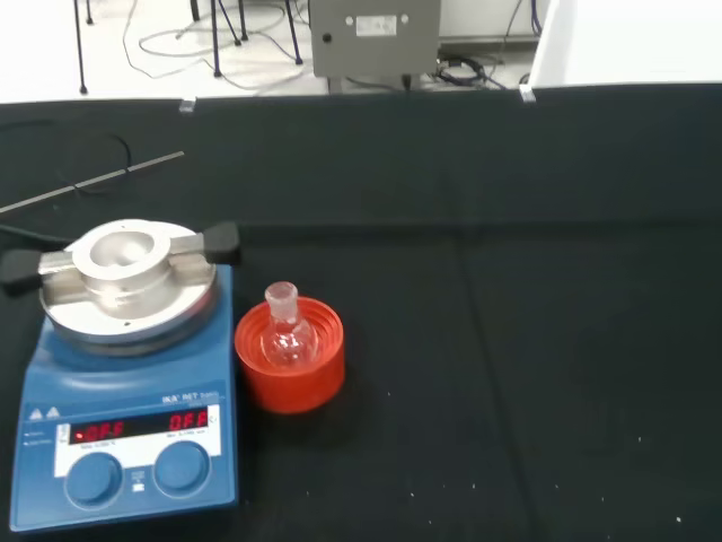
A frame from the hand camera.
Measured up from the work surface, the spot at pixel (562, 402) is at 0.0 inches.
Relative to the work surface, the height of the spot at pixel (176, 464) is 1.7 inches.
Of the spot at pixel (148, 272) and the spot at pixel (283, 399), the spot at pixel (148, 272) is higher.
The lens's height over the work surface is 19.0 inches.
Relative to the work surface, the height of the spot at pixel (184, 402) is 2.1 inches.
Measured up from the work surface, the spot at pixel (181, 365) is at 2.4 inches.
